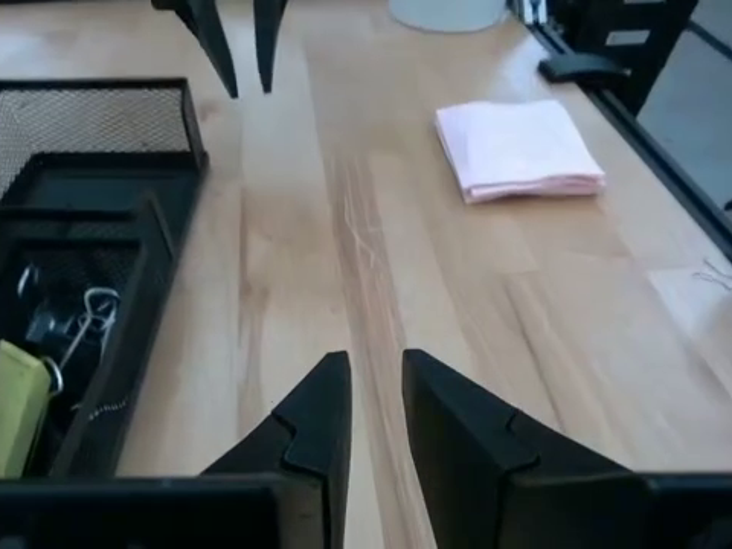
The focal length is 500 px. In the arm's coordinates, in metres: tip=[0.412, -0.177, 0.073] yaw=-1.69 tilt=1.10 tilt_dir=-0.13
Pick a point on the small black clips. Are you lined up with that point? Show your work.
Small black clips: at (61, 317)
Where the gripper would land, going straight down: (350, 494)
Gap right in the picture ~ -0.118 m
Gap up in the picture ~ 0.064 m
Picture right, in the arm's axes = (cos(yaw), sin(yaw)) = (cos(-1.69), sin(-1.69)) = (-0.119, -0.993)
Picture up, in the arm's axes = (-sin(yaw), cos(yaw)) = (0.993, -0.119)
Move = gap right * picture right + gap up * picture up = -0.118 * (-0.119, -0.993) + 0.064 * (0.993, -0.119) = (0.078, 0.110) m
Goal = tip + move = (0.412, -0.177) + (0.078, 0.110) = (0.490, -0.067) m
Length of the move = sqrt(0.078**2 + 0.110**2) = 0.135 m
Lined up (within 0.02 m)? 0.135 >= 0.02, so no
